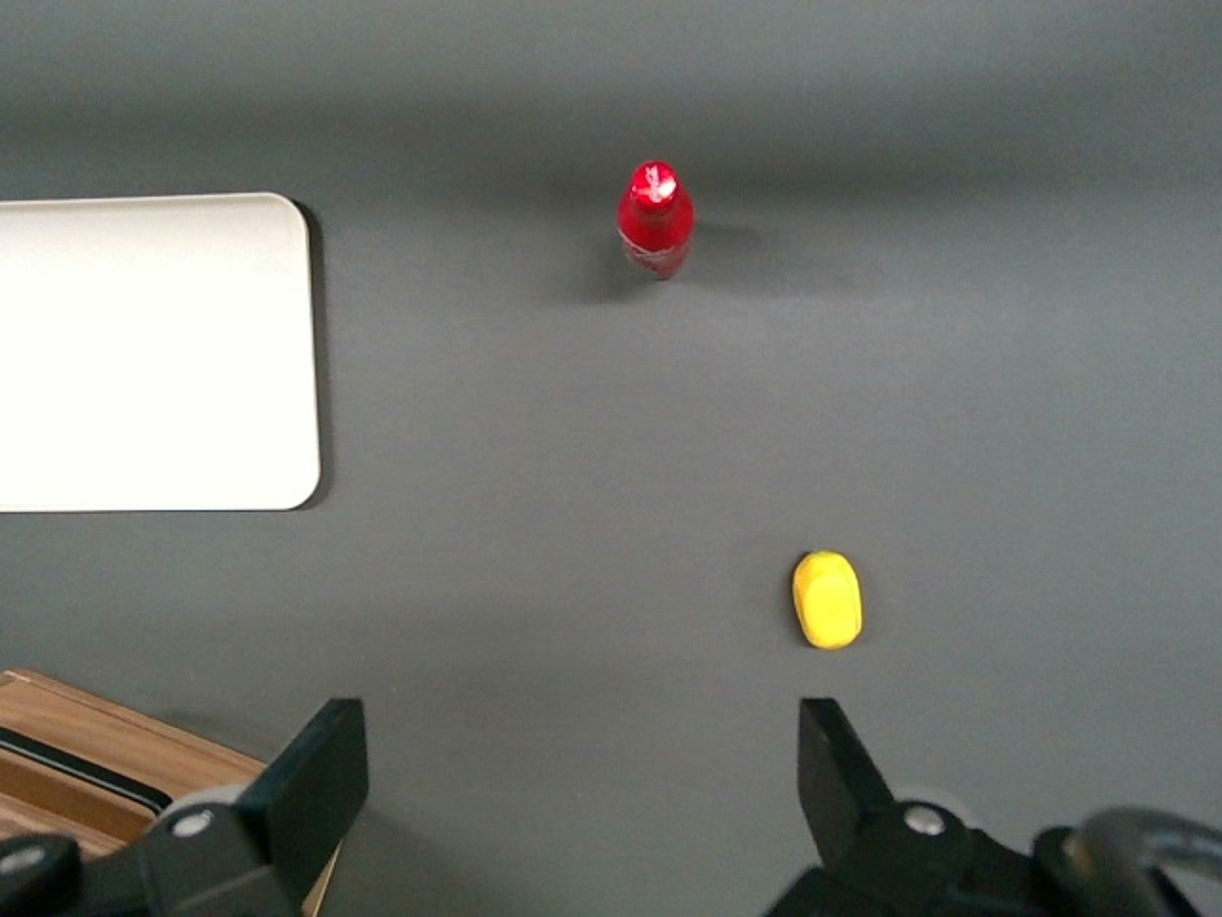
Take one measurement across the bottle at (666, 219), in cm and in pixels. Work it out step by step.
Physical size ≈ 4.8 cm
Endpoints: (619, 219), (694, 219)
Size in pixels = 694 - 619 = 75 px
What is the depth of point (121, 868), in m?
0.10
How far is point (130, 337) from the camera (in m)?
0.63
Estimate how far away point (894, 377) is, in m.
0.60
